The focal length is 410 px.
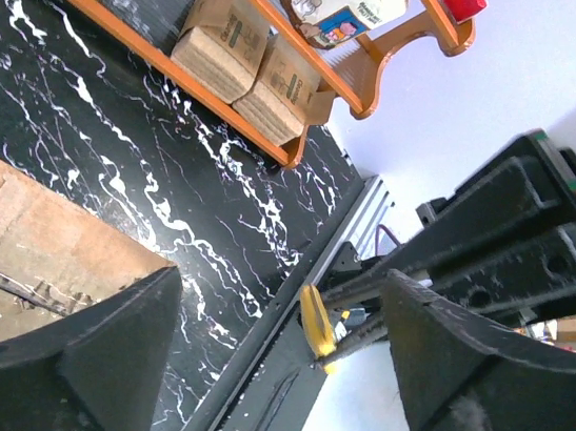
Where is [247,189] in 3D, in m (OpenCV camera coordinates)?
(-0.059, -0.038, 0.604)

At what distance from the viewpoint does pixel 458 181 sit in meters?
0.838

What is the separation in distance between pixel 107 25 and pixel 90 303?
1.268 feet

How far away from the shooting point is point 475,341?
3.22 inches

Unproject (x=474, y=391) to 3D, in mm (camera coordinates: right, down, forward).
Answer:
(35, 33, 76)

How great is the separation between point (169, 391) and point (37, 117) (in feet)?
1.059

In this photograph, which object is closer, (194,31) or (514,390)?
(514,390)

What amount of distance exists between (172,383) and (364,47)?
539mm

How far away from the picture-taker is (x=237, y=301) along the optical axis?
0.548 m

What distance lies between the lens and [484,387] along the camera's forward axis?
7.2cm

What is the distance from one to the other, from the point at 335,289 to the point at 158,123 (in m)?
0.396

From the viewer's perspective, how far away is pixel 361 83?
0.596m

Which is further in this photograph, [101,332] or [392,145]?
[392,145]

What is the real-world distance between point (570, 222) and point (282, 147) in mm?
524

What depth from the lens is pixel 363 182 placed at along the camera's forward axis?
0.870m

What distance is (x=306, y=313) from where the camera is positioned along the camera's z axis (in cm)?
20.2

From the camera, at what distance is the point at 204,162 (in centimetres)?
55.7

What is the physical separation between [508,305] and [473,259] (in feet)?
0.082

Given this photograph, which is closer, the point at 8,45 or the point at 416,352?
the point at 416,352

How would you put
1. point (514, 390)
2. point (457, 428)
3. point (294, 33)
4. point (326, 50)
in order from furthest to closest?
point (326, 50) > point (294, 33) > point (457, 428) > point (514, 390)

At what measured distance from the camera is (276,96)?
0.580 meters

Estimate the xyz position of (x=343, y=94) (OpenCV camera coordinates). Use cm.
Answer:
(7.6, -16.5, 56.0)

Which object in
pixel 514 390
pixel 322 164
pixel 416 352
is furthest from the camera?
pixel 322 164
